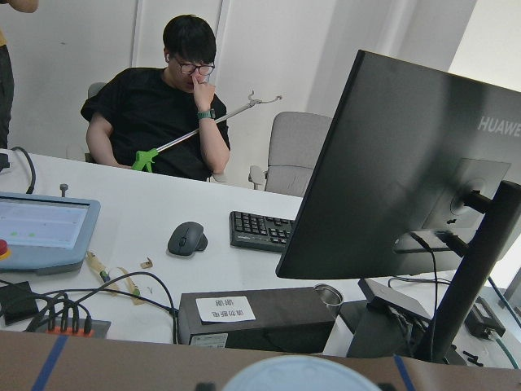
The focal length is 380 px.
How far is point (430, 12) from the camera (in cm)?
171.5
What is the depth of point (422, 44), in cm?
174.6
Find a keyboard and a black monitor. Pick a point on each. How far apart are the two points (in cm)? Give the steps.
Keyboard: pixel (252, 231), depth ≈ 86.0 cm
Black monitor: pixel (420, 138), depth ≈ 47.2 cm
Offset across the image ≈ 26.9 cm
Depth offset = 86.0 - 47.2 = 38.8 cm
Total distance = √(offset across the image² + depth offset²) = √(26.9² + 38.8²) = 47.2 cm
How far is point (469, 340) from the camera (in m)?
0.713
